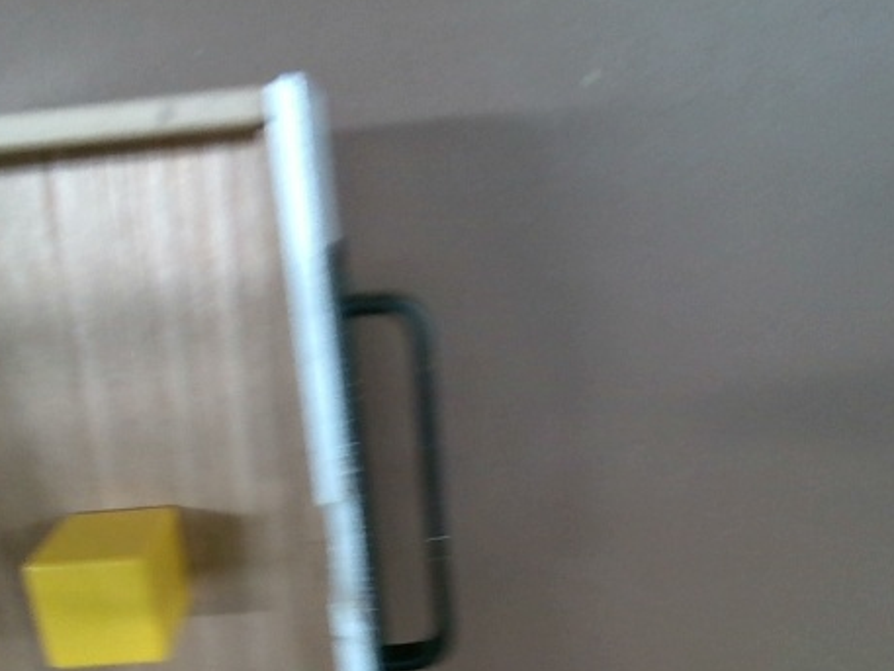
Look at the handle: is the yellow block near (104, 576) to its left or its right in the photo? Left.
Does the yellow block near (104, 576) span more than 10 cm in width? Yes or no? No.
